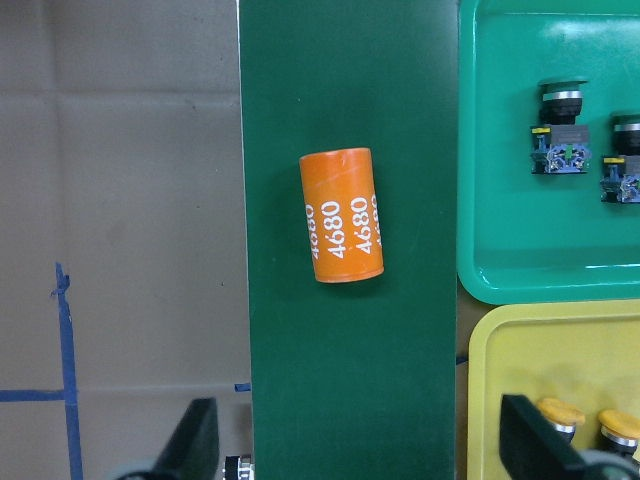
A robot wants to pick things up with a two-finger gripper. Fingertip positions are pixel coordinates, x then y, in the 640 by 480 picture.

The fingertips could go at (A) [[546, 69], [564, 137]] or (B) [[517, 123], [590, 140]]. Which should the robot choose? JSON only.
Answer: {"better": "B", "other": "finger_hits_object"}

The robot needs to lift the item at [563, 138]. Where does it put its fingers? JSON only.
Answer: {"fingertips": [[548, 183], [563, 75]]}

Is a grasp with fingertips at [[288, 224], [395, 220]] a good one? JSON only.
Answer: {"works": true}

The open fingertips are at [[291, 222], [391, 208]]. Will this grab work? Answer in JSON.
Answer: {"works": true}

